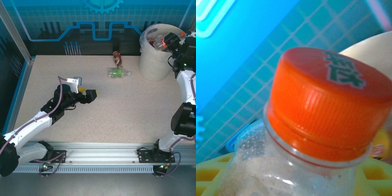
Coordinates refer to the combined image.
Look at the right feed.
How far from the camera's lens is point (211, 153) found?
451mm

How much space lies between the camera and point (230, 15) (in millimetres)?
272

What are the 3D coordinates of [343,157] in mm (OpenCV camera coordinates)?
(19, 23, 62)

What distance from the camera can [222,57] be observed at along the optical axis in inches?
12.24

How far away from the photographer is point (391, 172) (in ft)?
0.216

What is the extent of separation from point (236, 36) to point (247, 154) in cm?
28.2

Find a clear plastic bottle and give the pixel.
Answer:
(329, 102)

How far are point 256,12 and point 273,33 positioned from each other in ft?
0.145

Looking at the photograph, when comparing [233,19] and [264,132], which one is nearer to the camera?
[264,132]

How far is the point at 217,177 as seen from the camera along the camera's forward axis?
6.0cm

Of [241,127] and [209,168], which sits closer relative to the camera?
[209,168]

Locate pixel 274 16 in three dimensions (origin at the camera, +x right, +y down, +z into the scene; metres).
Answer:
(-0.034, -0.143, 0.279)

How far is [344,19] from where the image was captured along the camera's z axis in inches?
11.48

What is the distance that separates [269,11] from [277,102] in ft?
0.855

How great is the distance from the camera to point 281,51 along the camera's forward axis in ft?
1.029

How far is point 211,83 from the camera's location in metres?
0.338

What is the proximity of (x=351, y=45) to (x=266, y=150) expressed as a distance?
0.309m
